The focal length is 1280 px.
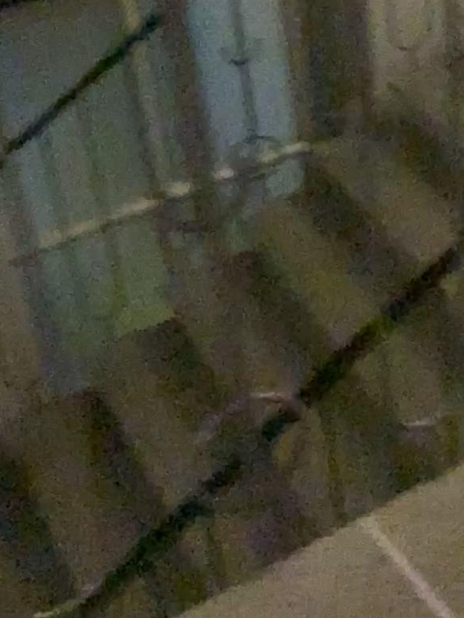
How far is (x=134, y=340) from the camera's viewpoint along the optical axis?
433 cm

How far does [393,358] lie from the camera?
274 cm

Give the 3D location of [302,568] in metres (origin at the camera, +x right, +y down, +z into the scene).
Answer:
(0.10, 0.35, 1.80)

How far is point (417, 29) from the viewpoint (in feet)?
14.7

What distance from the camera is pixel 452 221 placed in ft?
12.7

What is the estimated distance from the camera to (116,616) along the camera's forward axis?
3814 millimetres

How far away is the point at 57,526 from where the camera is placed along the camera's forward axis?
4029mm

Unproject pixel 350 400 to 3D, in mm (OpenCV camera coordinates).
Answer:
(254, 194, 2783)

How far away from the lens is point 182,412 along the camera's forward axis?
4144 mm

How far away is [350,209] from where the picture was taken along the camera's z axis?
13.6ft

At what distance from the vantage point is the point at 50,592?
3.98 metres
